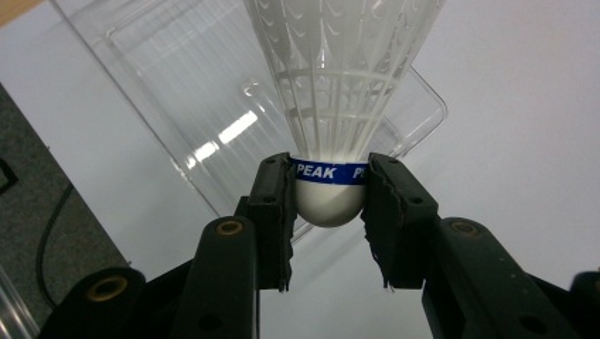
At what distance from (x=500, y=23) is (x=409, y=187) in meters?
0.298

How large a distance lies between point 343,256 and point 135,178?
0.610 feet

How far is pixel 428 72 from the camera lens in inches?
10.96

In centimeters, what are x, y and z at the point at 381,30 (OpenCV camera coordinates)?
(2.1, -3.5, 7.6)

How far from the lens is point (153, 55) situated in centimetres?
27.6

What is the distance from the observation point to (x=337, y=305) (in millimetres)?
244

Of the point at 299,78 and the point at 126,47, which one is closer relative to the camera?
the point at 299,78

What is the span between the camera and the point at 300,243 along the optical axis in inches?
9.92

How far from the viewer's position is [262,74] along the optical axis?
276mm

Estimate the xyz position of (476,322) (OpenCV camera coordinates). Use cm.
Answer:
(3.0, 2.6, 5.1)

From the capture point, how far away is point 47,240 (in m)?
0.842

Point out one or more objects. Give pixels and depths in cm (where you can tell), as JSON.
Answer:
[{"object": "clear plastic tray", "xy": [176, 106]}, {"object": "white plastic shuttlecock", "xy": [333, 106], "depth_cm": 8.5}]

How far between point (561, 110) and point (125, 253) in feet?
1.306

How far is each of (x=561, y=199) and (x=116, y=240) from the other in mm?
376

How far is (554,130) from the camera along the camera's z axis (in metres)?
0.271

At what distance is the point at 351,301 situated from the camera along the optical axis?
0.803 ft

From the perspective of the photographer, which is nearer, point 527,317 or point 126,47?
point 527,317

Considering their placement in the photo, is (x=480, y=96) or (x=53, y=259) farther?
(x=53, y=259)
